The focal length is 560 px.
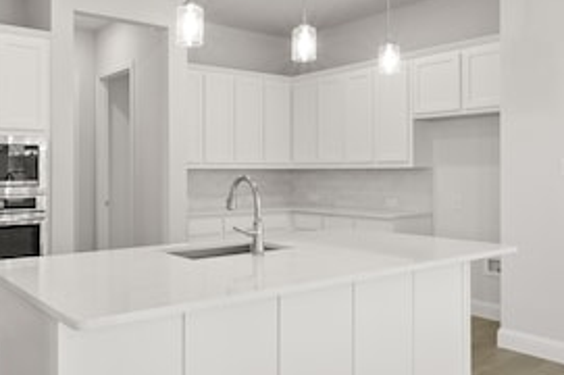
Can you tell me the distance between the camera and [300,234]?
3565 mm

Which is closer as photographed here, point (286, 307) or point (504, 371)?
point (286, 307)

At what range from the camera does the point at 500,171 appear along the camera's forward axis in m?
4.71

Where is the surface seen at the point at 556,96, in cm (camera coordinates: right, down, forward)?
(174, -60, 406)

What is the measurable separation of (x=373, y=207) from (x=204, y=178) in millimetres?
1755

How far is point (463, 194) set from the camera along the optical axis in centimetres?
532

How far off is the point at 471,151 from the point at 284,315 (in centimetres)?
345

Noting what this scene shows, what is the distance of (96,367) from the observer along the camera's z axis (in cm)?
177

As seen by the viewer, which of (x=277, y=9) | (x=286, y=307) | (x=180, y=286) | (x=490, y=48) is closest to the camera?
(x=180, y=286)

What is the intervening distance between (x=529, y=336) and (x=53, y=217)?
3.48 meters

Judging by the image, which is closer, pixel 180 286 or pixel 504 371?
pixel 180 286

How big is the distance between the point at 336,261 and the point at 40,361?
131cm

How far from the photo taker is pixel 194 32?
7.85 feet

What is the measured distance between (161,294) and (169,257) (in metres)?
0.78

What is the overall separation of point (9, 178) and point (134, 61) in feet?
6.32

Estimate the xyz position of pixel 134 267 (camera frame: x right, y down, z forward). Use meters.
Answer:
(-0.61, 0.32, 2.23)

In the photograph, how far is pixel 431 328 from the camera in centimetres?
309

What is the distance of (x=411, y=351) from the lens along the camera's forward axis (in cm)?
296

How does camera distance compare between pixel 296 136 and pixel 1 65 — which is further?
pixel 296 136

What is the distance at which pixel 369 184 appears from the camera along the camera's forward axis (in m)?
6.06

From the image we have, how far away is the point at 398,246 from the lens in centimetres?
304

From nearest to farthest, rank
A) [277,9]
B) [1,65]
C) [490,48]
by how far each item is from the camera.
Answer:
1. [1,65]
2. [490,48]
3. [277,9]

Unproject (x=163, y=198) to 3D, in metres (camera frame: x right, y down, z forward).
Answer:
(-1.05, 0.10, 4.75)
